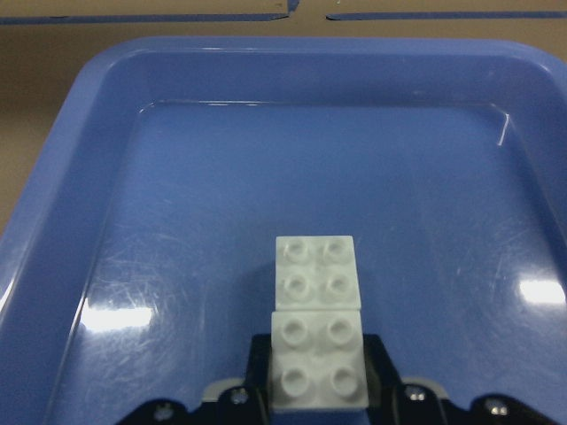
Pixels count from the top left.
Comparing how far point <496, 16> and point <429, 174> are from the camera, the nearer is point <429, 174>.
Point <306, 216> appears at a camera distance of 0.20m.
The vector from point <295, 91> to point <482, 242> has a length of 0.13m.
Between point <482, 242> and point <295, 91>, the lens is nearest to point <482, 242>.
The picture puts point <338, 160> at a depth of 0.22m.
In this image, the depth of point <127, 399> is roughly 0.15m.
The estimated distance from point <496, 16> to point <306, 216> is 0.24m.
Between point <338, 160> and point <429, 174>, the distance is 0.05m.
